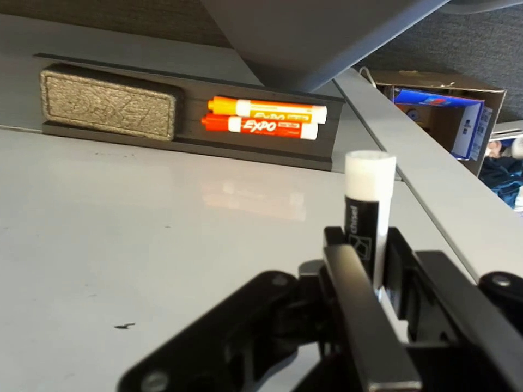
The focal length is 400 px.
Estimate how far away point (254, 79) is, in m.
0.875
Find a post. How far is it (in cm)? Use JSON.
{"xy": [476, 217], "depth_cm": 40.0}
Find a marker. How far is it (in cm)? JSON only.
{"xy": [368, 217], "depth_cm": 14.6}
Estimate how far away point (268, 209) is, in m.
0.348
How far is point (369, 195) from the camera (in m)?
0.143
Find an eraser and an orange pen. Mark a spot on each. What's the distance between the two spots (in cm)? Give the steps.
Eraser: pixel (108, 103), depth ≈ 39.2 cm
Orange pen: pixel (272, 111), depth ≈ 41.3 cm
Gap across the image ≈ 16.0 cm
Depth gap = 41.3 - 39.2 = 2.1 cm
Distance = √(gap across the image² + depth gap²) = √(16.0² + 2.1²) = 16.1 cm
